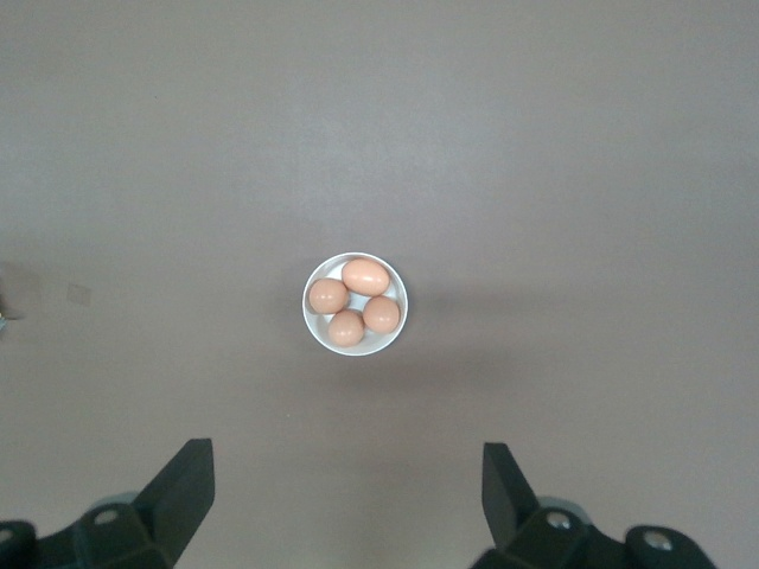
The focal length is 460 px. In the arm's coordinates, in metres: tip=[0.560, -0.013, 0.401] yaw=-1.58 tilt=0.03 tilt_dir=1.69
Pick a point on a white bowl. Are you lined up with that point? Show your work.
White bowl: pixel (330, 269)
Where the gripper would land: (378, 300)
Gap right in the image: about -0.056 m
Gap up in the image: about 0.034 m
Image right, in the arm's axes = (cos(yaw), sin(yaw)) = (cos(-1.58), sin(-1.58)) = (-0.009, -1.000)
Image up, in the arm's axes = (-sin(yaw), cos(yaw)) = (1.000, -0.009)
Move = gap right * image right + gap up * image up = -0.056 * (-0.009, -1.000) + 0.034 * (1.000, -0.009) = (0.035, 0.056) m
Target = tip + move = (0.560, -0.013) + (0.035, 0.056) = (0.595, 0.043) m
Distance to move = sqrt(0.035^2 + 0.056^2) = 0.066 m
Lined up (within 0.02 m)? 0.066 >= 0.02, so no
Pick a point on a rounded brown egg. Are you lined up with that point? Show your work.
Rounded brown egg: pixel (346, 325)
Where the gripper would land: (378, 300)
Gap right in the image: about -0.036 m
Gap up in the image: about -0.027 m
Image right, in the arm's axes = (cos(yaw), sin(yaw)) = (cos(-1.58), sin(-1.58)) = (-0.009, -1.000)
Image up, in the arm's axes = (-sin(yaw), cos(yaw)) = (1.000, -0.009)
Move = gap right * image right + gap up * image up = -0.036 * (-0.009, -1.000) + (-0.027) * (1.000, -0.009) = (-0.027, 0.036) m
Target = tip + move = (0.560, -0.013) + (-0.027, 0.036) = (0.533, 0.023) m
Distance to move = sqrt((-0.027)^2 + 0.036^2) = 0.045 m
Lined up (within 0.02 m)? 0.045 >= 0.02, so no
